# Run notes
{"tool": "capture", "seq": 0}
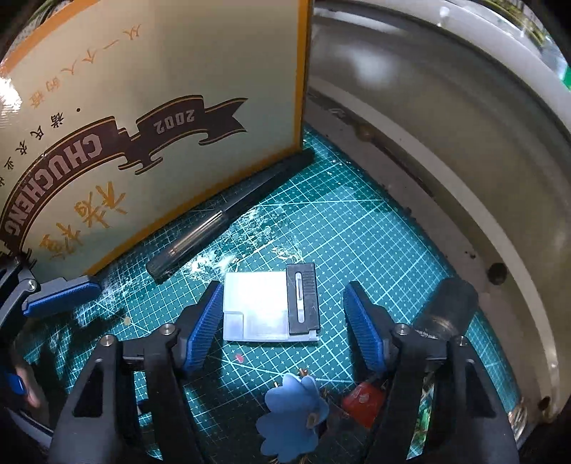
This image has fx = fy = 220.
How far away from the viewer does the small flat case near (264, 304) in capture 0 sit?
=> 109 millimetres
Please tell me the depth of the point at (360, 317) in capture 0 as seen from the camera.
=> 88 millimetres
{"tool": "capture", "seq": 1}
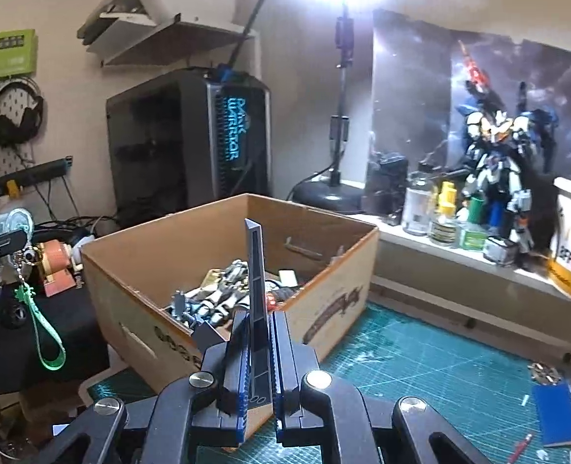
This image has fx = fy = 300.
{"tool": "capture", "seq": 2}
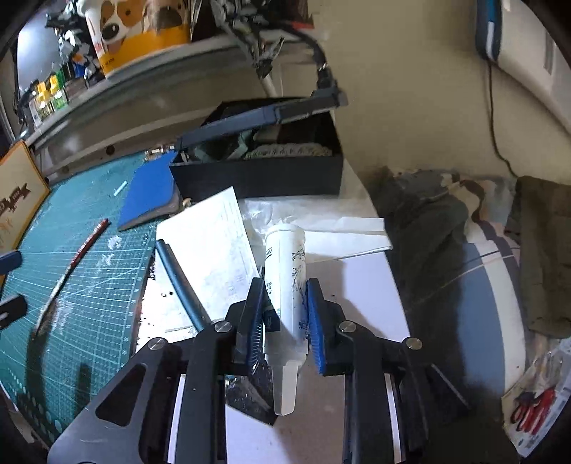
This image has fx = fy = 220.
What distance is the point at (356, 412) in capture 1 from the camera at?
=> 63 millimetres
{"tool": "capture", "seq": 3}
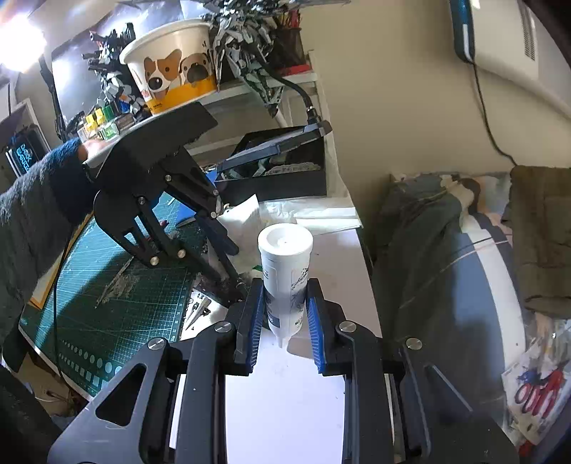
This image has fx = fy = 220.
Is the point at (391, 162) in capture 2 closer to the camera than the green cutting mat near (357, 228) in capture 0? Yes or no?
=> no
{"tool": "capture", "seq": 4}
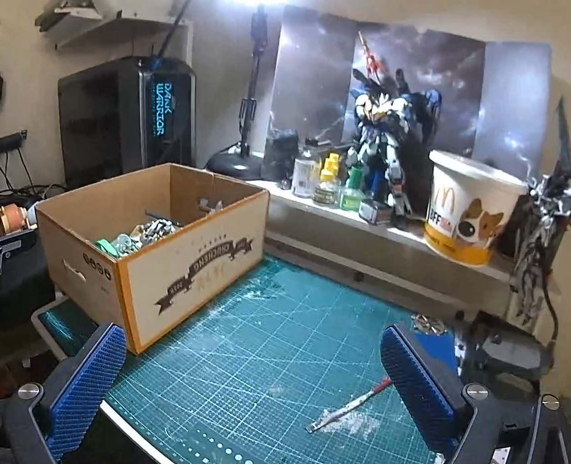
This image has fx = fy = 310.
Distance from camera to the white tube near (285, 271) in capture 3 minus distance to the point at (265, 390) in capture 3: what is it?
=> -42 millimetres
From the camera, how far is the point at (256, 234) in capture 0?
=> 133 millimetres
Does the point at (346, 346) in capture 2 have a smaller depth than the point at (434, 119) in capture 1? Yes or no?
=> yes
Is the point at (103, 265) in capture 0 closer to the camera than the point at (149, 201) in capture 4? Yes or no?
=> yes
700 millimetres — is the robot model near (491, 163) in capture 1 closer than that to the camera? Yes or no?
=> yes
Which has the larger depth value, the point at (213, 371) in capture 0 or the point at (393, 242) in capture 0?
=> the point at (393, 242) in capture 0
